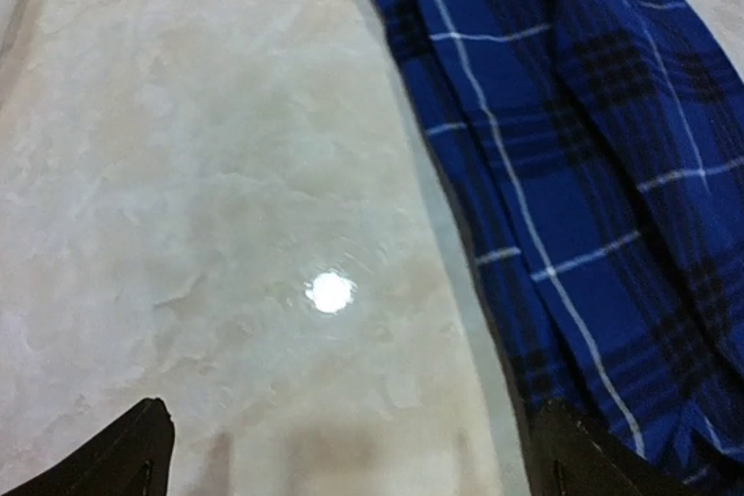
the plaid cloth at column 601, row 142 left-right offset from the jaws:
right by 0.128m
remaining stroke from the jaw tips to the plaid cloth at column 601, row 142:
0.138m
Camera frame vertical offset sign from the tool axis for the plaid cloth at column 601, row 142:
up
